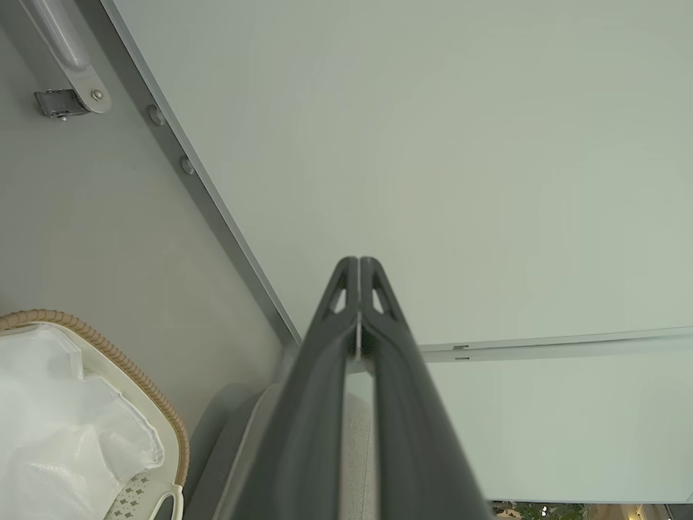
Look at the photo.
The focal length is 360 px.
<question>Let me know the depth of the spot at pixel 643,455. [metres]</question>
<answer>Estimated at 1.056 metres.</answer>
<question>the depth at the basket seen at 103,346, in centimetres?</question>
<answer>Around 36.7 centimetres.</answer>
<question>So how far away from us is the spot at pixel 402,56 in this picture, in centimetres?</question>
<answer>The spot at pixel 402,56 sits about 48.5 centimetres away.</answer>
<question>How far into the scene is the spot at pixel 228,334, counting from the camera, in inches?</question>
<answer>About 31.1 inches from the camera.</answer>
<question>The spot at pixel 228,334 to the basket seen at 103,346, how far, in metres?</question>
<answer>0.430 metres or so.</answer>
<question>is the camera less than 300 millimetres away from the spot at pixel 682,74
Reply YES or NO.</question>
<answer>NO.</answer>
